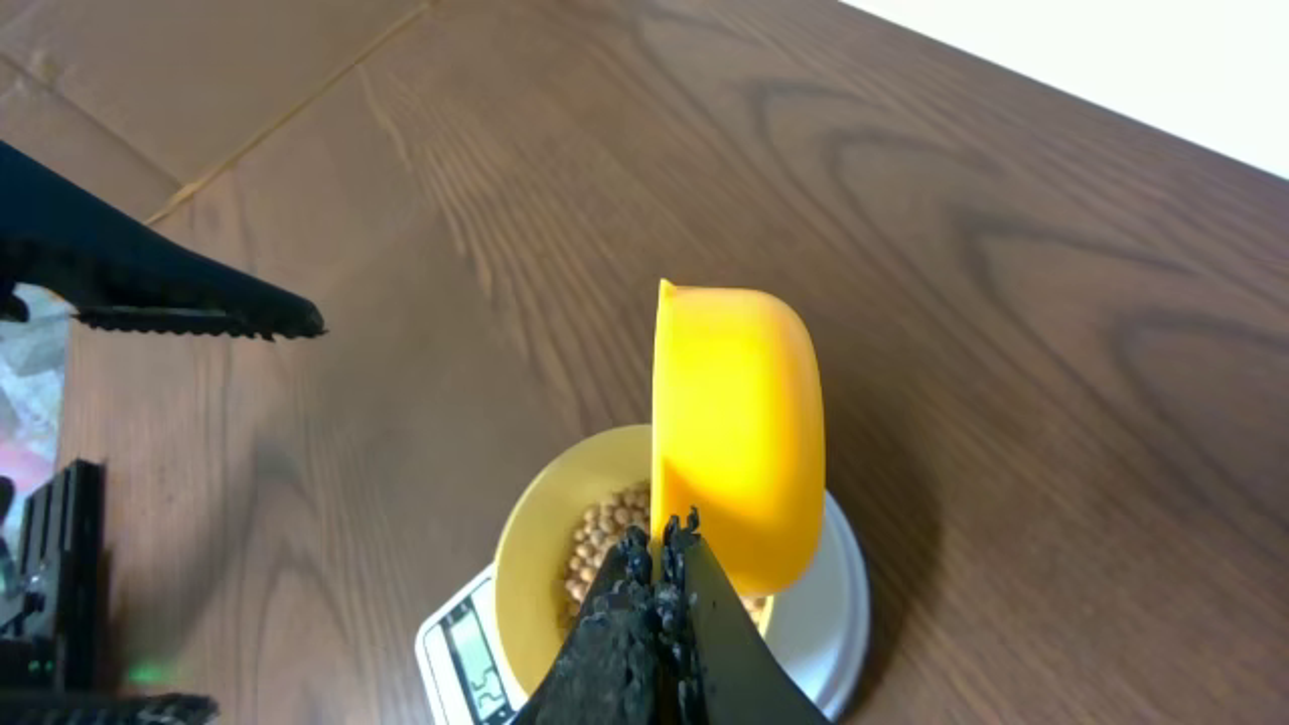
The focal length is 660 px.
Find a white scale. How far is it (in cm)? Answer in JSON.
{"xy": [816, 637], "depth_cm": 25.5}
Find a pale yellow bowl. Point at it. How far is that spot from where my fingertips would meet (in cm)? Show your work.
Where the fingertips would meet: pixel (637, 599), depth ~ 9.5 cm
Pale yellow bowl: pixel (601, 464), depth ~ 29.5 cm
Ahead = object depth - fingertip depth = 29.5 - 9.5 = 20.0 cm
Right of the fingertips ~ -1.7 cm
Down from the fingertips ~ 1.2 cm
Distance = sqrt(ahead**2 + right**2 + down**2) = sqrt(20.0**2 + (-1.7)**2 + 1.2**2) = 20.1 cm
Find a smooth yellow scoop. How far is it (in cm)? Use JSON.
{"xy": [736, 369], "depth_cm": 11.5}
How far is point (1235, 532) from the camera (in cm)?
25.0
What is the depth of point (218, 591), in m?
0.46
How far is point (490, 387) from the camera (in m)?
0.45
